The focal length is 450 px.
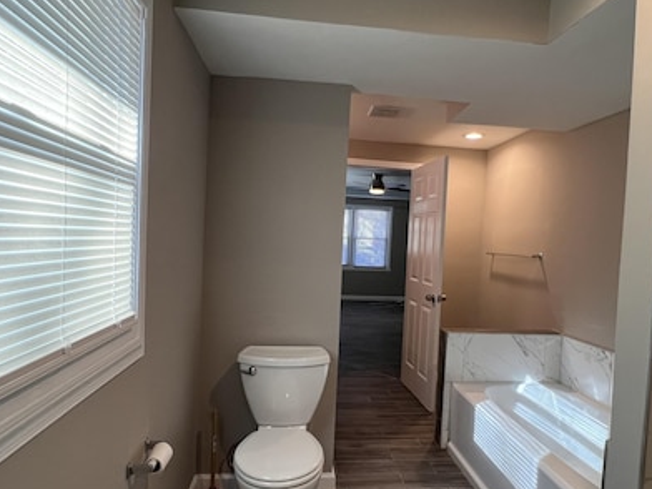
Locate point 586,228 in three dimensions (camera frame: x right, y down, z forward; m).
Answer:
(1.69, -0.10, 2.81)

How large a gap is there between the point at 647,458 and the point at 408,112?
262 centimetres

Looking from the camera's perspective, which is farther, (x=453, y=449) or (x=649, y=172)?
(x=453, y=449)

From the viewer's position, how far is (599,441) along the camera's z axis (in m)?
2.20

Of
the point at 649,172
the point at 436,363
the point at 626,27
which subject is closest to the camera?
the point at 649,172

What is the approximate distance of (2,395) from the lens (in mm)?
763

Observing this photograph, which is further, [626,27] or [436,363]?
[436,363]

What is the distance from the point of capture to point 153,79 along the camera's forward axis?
1.52 metres

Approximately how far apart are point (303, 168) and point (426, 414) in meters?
2.23

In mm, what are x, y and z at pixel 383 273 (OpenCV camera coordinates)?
(1252, 631, 9448)

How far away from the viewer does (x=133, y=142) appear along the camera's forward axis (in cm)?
137

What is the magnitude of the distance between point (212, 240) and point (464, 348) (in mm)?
1793

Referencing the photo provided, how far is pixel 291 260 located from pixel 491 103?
143cm

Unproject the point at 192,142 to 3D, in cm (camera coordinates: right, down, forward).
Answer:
(-58, -45, 203)

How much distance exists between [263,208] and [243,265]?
0.31m

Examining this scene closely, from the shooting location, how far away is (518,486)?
196cm

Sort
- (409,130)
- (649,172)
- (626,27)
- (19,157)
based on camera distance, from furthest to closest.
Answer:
(409,130) > (626,27) > (649,172) > (19,157)

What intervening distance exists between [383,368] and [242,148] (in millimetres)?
3204

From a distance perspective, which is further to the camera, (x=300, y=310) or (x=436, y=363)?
(x=436, y=363)

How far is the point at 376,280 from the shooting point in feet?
31.0

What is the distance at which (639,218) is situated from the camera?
120cm

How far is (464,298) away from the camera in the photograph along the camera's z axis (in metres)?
4.38

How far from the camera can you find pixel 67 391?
0.97 metres
